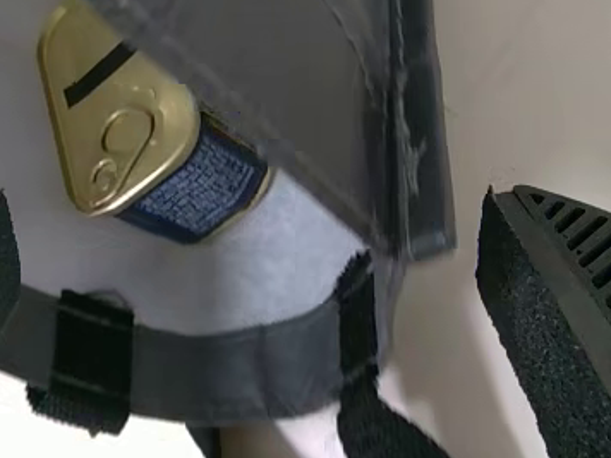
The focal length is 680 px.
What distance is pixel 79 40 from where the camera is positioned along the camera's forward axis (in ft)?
0.80

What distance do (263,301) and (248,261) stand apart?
0.02m

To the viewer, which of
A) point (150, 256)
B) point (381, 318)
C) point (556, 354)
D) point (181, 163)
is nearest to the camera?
point (556, 354)

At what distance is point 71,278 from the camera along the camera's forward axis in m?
0.22

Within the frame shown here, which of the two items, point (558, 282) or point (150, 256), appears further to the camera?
point (150, 256)

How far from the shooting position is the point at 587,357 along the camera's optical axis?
0.08 m

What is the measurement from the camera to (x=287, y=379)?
0.22 metres

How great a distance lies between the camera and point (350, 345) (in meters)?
0.19

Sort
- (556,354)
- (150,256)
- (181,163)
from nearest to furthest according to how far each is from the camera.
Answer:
(556,354) → (181,163) → (150,256)

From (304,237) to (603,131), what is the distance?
0.10m

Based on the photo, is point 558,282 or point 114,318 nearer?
point 558,282

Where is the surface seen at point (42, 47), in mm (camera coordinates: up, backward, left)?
(70, -254, 102)

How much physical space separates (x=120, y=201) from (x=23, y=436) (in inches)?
5.82

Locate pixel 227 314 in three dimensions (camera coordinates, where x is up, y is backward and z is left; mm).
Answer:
(-29, -237, 27)

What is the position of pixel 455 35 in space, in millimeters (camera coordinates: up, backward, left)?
(61, -207, -47)

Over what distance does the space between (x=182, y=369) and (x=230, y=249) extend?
0.04 meters

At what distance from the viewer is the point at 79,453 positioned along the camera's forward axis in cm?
27.5

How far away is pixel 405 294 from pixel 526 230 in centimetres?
10.2

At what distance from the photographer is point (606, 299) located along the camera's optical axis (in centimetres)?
8.5

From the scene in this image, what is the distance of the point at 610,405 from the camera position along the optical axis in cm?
7.1

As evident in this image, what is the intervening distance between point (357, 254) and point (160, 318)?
0.07m

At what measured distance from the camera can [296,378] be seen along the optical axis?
8.48 inches

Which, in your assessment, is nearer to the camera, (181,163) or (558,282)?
(558,282)
